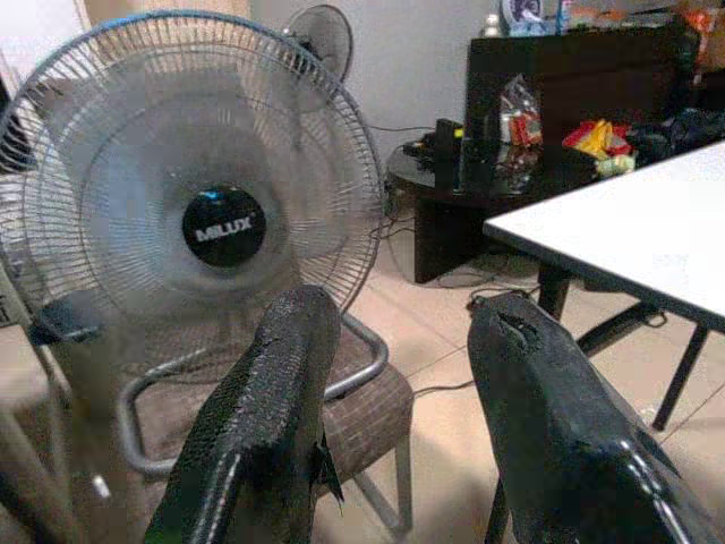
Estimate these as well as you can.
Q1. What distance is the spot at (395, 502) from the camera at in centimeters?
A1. 88.3 cm

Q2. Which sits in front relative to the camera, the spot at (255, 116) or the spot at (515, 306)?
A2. the spot at (515, 306)

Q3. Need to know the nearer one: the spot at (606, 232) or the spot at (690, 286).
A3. the spot at (690, 286)

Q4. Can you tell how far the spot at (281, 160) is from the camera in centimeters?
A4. 53.4 cm

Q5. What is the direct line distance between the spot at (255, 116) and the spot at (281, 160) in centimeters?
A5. 5.5 cm

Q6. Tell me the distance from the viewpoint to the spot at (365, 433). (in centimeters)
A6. 65.9 cm

